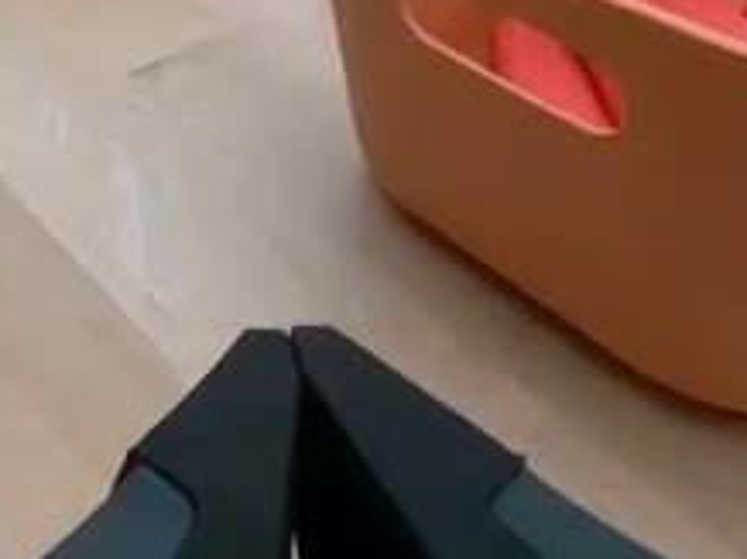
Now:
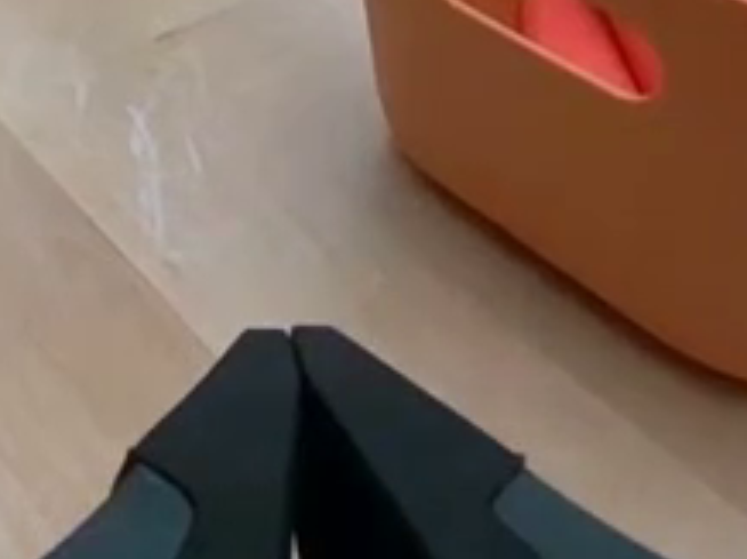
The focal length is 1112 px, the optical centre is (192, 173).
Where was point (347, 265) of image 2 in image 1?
[329, 298]
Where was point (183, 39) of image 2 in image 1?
[161, 73]
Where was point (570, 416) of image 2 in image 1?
[547, 446]
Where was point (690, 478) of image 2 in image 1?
[665, 506]
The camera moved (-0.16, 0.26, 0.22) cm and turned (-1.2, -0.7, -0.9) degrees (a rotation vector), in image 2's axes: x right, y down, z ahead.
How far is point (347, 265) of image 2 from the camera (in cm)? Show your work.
Match in image 1: (329, 298)
Lens distortion: small
Corrected for the turn = (329, 298) rotated by (1.2, 0.7, 0.9) degrees = (341, 277)
Shift in y = 277 - 265 = 12 px
Pixels from centre = 277 - 173 = 104 px
Depth = (focal length · move down - pixels from centre · move ahead) / shift = (1112 · 0.26 - 104 · 0.22) / 12 = (289.12 - 22.88) / 12 = 266.24 / 12 = 22.2 cm
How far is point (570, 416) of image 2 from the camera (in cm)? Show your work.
Match in image 1: (547, 446)
Lens distortion: small
Corrected for the turn = (547, 446) rotated by (1.2, 0.7, 0.9) degrees = (556, 428)
Shift in x = 556 - 570 = -14 px
Pixels from centre = 556 - 192 = 364 px
Depth = (focal length · move right - pixels from centre · move ahead) / shift = (1112 · (-0.16) - 364 · 0.22) / (-14) = (-177.92 - 80.08) / (-14) = -258 / (-14) = 18.4 cm
